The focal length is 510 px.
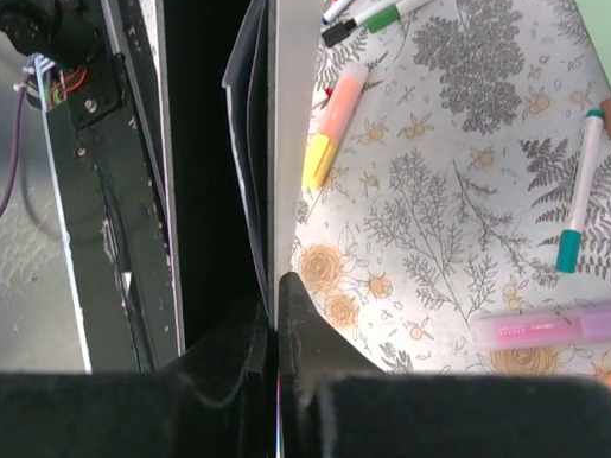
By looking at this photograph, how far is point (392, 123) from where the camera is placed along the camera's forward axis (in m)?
0.451

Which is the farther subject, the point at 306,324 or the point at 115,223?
the point at 115,223

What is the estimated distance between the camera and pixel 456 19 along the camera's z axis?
0.448 meters

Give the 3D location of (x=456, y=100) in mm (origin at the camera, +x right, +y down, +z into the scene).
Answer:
(126, -108, 435)

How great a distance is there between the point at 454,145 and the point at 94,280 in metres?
0.385

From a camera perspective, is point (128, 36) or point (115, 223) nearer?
point (115, 223)

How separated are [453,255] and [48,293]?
16.98 inches

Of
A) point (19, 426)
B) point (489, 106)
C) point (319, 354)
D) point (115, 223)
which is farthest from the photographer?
point (115, 223)

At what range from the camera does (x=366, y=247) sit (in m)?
0.440

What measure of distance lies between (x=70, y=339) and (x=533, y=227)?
18.09 inches

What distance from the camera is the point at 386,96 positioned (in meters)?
0.458

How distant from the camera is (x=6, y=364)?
560mm

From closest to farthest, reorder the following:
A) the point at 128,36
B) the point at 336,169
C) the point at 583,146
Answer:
the point at 583,146 < the point at 336,169 < the point at 128,36

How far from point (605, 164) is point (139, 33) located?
493mm

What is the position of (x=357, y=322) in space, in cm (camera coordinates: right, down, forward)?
(4.3, 7.7, 43.1)

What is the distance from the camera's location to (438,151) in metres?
0.433

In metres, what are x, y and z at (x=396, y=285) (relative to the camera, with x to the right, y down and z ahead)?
(0.074, 0.046, 0.426)

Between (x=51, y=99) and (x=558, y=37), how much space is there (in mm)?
551

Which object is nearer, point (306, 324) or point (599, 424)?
point (599, 424)

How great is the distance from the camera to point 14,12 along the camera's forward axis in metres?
0.476

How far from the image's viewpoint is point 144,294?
0.511m

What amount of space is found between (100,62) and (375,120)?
343 millimetres

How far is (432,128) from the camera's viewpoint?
0.438 m
